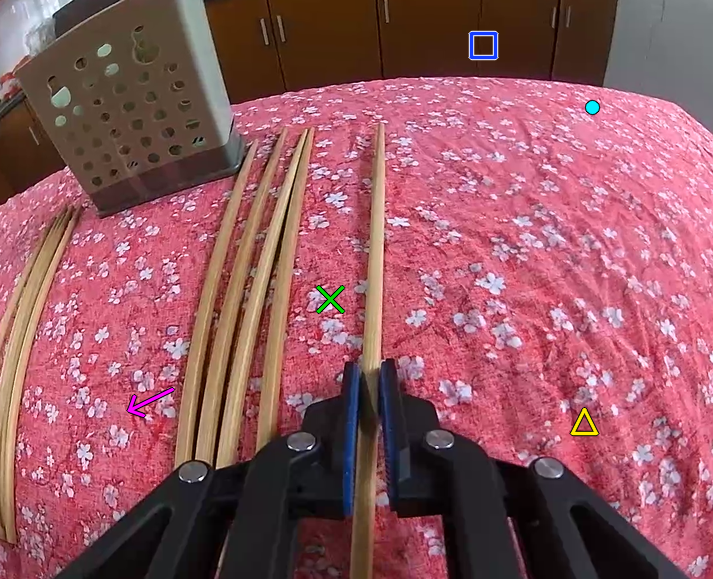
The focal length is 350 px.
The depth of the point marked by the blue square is 110.6 centimetres.
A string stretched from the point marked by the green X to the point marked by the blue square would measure 146.9 centimetres.
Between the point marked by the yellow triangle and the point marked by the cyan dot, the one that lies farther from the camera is the point marked by the cyan dot.
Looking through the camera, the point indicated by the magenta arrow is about 12.8 centimetres away.
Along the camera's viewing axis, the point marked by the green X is 15.3 centimetres out.
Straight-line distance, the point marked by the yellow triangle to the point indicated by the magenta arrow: 18.9 centimetres.
